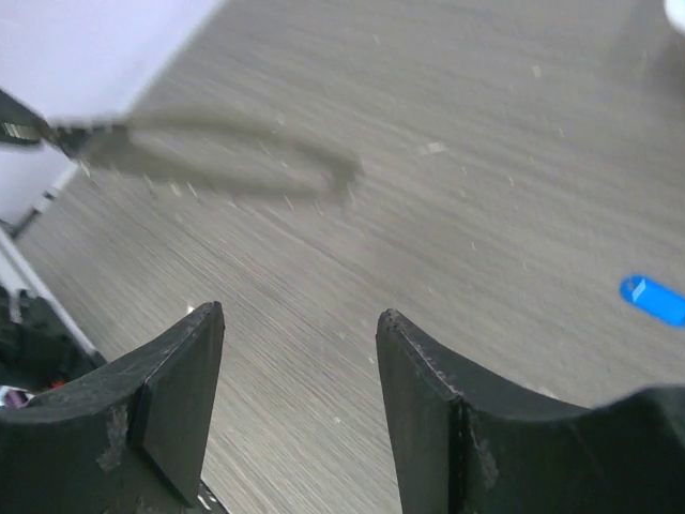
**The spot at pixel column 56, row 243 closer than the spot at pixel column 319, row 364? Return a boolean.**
false

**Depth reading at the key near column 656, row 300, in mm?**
350 millimetres

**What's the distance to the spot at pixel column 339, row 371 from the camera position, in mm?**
397 millimetres

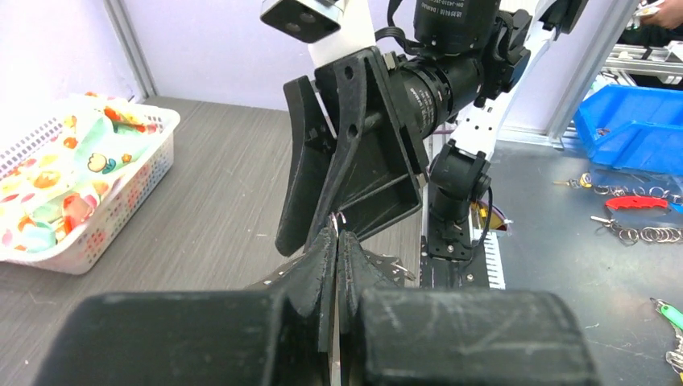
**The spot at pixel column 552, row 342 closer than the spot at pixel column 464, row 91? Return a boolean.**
true

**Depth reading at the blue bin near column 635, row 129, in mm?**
651 millimetres

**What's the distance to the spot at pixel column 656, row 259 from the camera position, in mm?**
564 millimetres

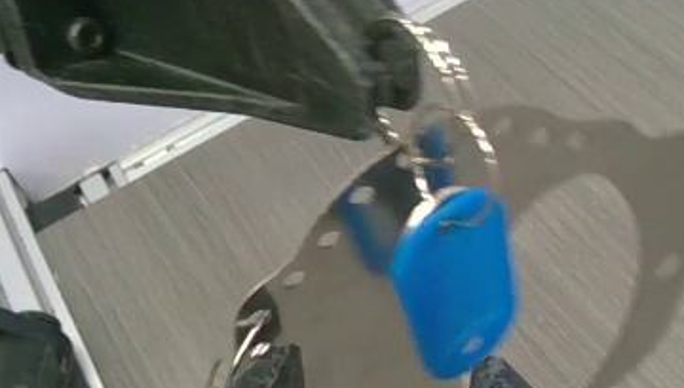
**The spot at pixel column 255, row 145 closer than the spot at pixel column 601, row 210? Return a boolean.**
false

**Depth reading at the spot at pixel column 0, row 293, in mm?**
696 millimetres

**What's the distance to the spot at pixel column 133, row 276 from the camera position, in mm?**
681 millimetres

